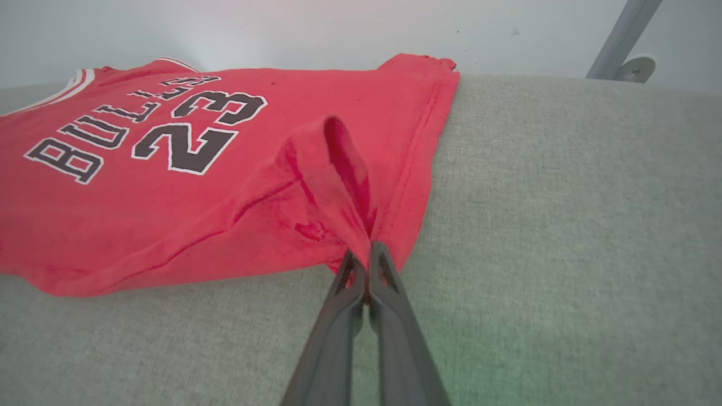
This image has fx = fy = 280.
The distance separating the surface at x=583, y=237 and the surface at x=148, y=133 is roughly 11.9 inches.
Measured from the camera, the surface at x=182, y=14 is 15.0 inches away.
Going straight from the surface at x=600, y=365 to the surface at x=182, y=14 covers 21.8 inches.
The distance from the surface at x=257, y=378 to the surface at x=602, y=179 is 8.3 inches.
